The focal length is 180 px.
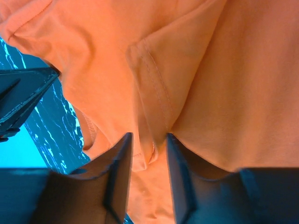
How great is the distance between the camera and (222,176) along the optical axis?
0.221 ft

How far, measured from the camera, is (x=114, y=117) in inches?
7.19

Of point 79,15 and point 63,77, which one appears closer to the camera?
point 79,15

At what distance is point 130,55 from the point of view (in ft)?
0.423

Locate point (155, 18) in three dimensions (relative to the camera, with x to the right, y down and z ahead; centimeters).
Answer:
(0.3, -6.1, 11.6)

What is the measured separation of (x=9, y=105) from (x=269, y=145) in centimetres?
22.1

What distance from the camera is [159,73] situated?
12.3 centimetres

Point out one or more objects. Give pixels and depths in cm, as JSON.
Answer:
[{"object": "shirt", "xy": [224, 70], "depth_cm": 10.9}]

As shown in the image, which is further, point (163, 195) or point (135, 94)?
point (163, 195)

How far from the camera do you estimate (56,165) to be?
39.1cm

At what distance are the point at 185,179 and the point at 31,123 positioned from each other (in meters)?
0.391

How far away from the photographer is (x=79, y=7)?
139 mm

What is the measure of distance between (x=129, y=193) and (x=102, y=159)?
0.158 metres

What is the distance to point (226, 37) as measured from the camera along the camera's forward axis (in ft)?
0.331

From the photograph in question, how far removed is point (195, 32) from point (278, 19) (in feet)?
0.129

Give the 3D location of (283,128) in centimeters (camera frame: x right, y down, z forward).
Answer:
(7.6, 0.9, 10.4)

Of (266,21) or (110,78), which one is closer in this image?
(266,21)

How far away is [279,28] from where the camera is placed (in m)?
0.087
